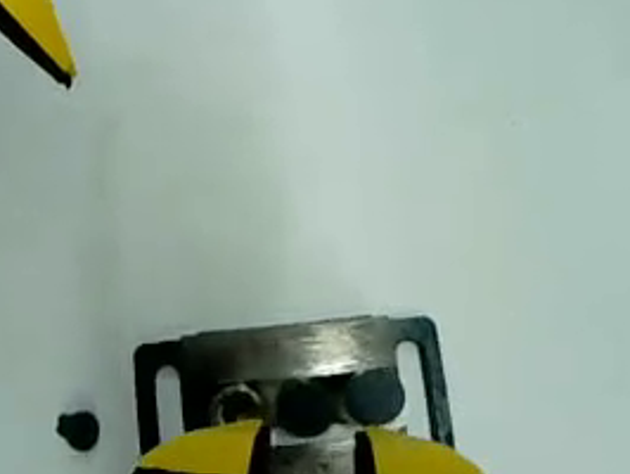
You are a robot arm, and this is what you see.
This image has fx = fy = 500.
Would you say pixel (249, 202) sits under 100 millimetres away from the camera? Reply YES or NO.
NO
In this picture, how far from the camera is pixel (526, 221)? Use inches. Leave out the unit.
9.8
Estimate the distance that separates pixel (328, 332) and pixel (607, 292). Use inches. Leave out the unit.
6.4
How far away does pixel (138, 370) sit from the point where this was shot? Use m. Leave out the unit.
0.208
